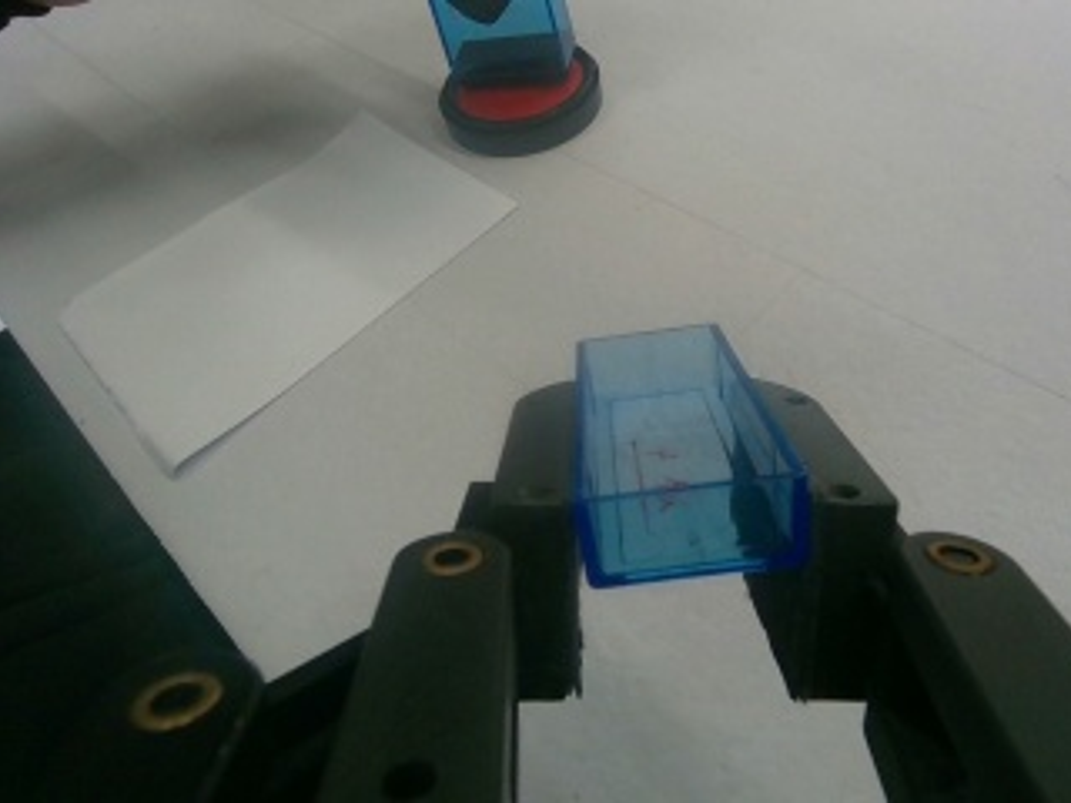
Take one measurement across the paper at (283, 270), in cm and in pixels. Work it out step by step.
Actual size: about 15.0 cm
Opposite edges: (110, 395), (437, 160)
Size in pixels = sqrt((437 - 110)^2 + (395 - 160)^2) = 403 px
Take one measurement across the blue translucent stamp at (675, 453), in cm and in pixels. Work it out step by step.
Actual size: about 2.4 cm
Opposite edges: (579, 463), (789, 443)
Size in pixels = sqrt((789 - 579)^2 + (463 - 443)^2) = 211 px
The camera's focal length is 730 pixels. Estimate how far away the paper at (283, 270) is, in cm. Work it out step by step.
Distance = focal length * actual size / size in pixels = 730 * 15.0 / 403 = 27.2 cm
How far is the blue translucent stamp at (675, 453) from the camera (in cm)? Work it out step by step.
Distance = focal length * actual size / size in pixels = 730 * 2.4 / 211 = 8.3 cm
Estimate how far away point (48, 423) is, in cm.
25.5
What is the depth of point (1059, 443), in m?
0.192
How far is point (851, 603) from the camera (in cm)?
7.6
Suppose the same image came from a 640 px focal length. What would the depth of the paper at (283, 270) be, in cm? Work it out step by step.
Distance = focal length * actual size / size in pixels = 640 * 15.0 / 403 = 23.8 cm
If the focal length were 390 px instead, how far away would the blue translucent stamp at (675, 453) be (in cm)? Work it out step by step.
Distance = focal length * actual size / size in pixels = 390 * 2.4 / 211 = 4.4 cm
